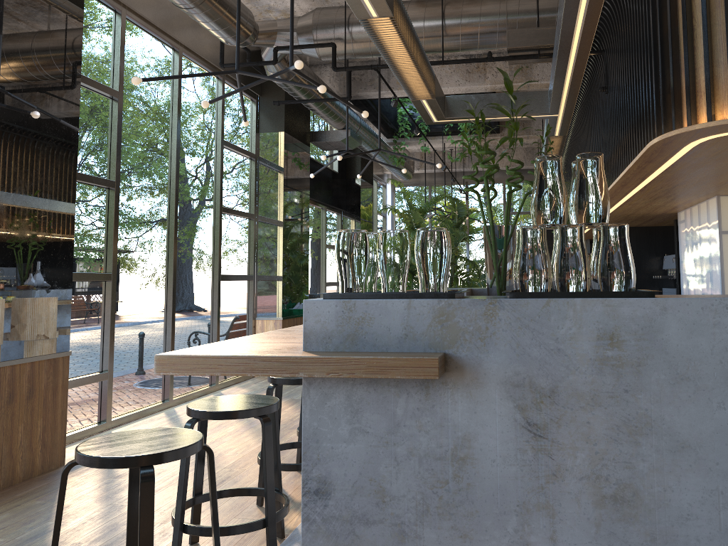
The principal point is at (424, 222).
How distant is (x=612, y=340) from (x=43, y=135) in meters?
4.10

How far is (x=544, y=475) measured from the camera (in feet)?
5.63

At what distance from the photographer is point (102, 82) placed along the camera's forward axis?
5535 millimetres

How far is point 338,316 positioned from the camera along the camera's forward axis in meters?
1.85

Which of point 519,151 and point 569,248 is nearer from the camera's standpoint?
point 569,248

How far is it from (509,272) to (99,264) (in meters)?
3.76

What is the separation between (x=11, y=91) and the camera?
3999 mm

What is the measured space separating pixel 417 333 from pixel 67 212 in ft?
12.1

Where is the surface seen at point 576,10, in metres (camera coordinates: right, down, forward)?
(0.60, -0.84, 2.50)

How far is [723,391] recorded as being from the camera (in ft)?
5.45

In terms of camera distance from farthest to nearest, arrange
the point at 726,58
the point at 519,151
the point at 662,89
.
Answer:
the point at 519,151 > the point at 662,89 > the point at 726,58

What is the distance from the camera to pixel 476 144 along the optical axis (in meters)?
3.99

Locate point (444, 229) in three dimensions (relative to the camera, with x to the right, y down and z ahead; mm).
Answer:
(61, 20, 1872)

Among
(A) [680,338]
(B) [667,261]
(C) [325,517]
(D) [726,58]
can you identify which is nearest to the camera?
(A) [680,338]

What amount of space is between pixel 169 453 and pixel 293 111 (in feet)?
23.9

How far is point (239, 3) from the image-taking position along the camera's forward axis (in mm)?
4890

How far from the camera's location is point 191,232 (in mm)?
6960

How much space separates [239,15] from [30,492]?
3.53m

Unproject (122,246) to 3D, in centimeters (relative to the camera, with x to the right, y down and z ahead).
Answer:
(-276, 22, 577)

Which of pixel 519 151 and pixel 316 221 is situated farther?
pixel 519 151

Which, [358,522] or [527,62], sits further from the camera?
[527,62]

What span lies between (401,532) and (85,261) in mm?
4508

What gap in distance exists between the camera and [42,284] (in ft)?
13.9
